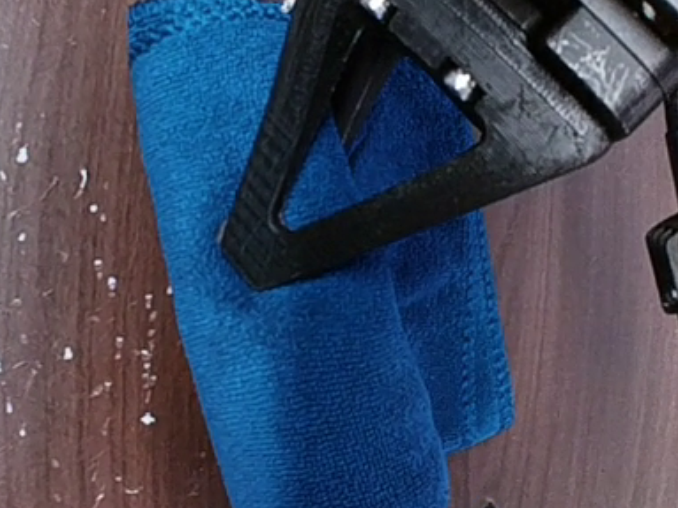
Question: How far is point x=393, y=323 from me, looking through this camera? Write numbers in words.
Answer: thirteen centimetres

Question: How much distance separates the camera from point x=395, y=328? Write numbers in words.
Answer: thirteen centimetres

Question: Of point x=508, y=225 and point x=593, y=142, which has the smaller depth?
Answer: point x=593, y=142

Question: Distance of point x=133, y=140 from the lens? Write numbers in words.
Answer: sixteen centimetres

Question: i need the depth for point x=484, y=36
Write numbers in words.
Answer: nine centimetres

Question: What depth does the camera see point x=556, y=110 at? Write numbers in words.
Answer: nine centimetres

